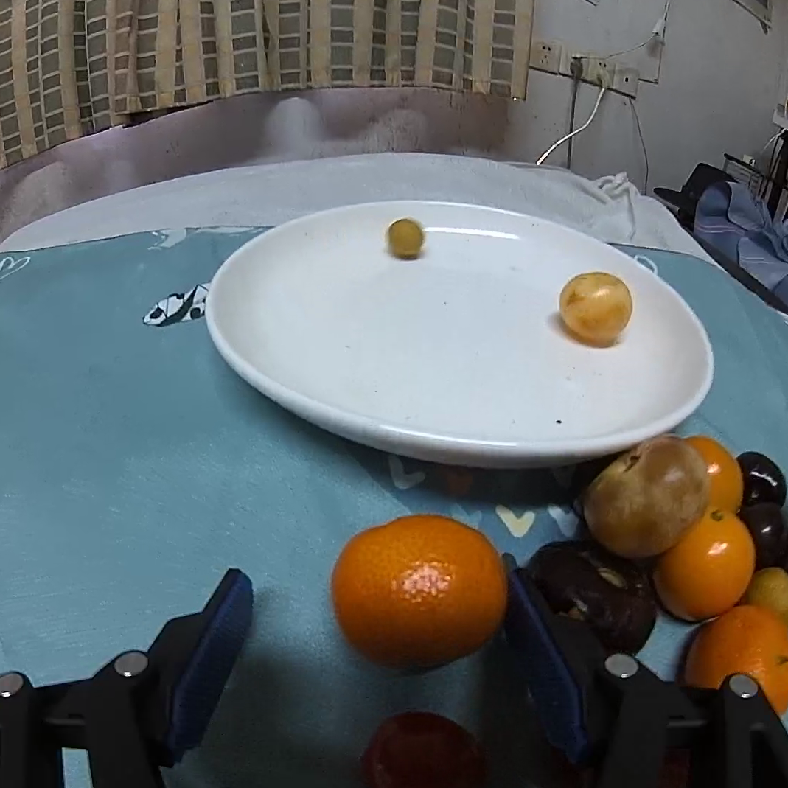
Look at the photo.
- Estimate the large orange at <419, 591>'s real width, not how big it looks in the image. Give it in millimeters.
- 44 mm
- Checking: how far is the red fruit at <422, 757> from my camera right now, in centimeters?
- 9.0 cm
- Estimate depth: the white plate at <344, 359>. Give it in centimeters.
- 20.4 cm
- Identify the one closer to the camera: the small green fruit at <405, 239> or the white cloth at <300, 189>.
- the small green fruit
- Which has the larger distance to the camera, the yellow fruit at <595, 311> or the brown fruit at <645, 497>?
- the yellow fruit
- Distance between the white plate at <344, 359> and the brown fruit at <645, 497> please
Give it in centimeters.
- 14.2 cm
